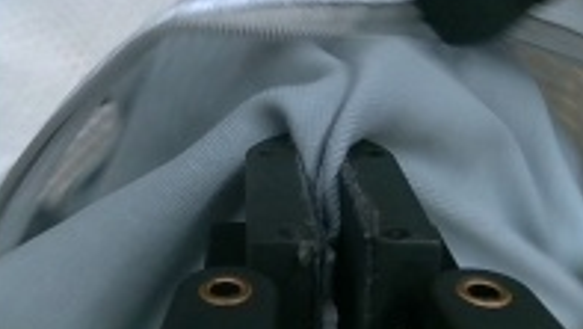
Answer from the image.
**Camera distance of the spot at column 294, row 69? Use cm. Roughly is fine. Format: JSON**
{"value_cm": 12}

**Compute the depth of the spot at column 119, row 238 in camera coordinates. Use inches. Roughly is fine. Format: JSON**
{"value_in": 4}

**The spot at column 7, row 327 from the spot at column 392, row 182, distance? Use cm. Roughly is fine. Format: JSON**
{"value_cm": 7}

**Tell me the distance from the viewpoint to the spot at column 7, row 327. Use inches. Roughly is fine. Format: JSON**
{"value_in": 4}

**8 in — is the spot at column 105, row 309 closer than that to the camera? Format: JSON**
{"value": true}

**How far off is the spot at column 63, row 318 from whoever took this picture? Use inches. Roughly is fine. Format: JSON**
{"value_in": 4}

